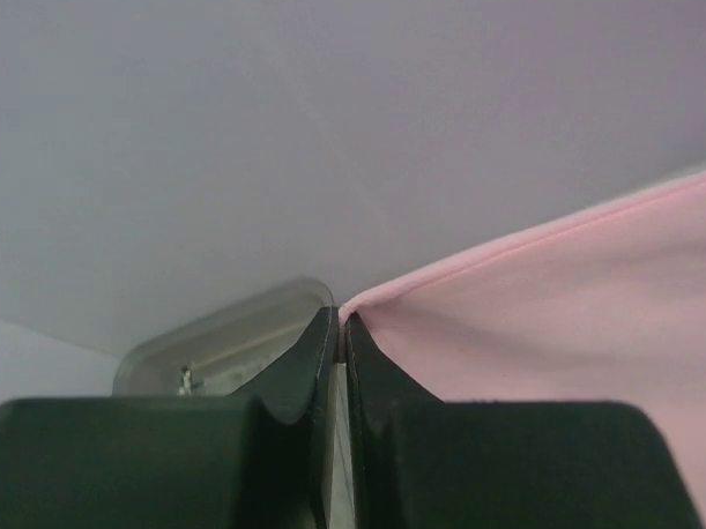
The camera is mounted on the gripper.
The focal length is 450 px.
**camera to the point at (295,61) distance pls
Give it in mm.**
302 millimeters

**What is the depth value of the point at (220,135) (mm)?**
336 millimeters

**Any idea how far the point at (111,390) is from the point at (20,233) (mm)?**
250 millimeters

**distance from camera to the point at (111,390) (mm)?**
539 millimeters

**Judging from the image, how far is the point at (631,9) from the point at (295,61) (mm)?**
247 millimeters

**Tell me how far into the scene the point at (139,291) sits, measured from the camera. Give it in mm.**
469 millimeters

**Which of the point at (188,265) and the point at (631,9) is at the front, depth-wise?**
the point at (631,9)

